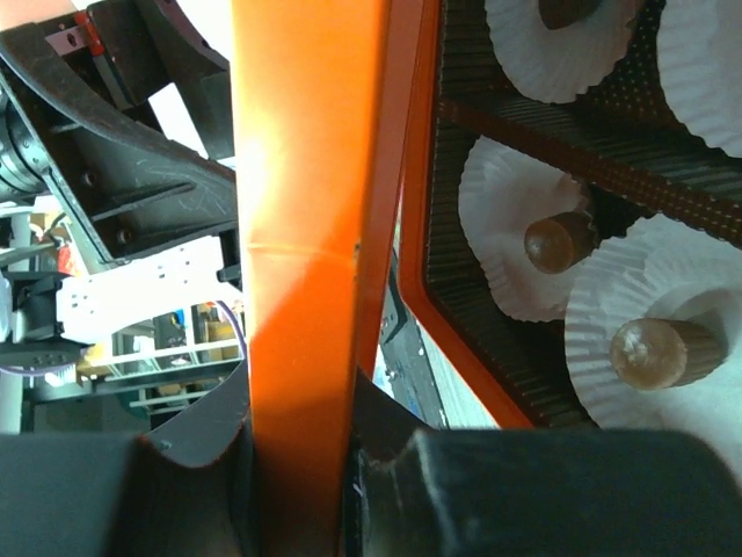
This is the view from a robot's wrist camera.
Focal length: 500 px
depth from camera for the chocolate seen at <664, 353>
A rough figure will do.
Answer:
~161 mm.
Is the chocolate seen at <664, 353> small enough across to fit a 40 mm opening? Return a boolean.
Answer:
True
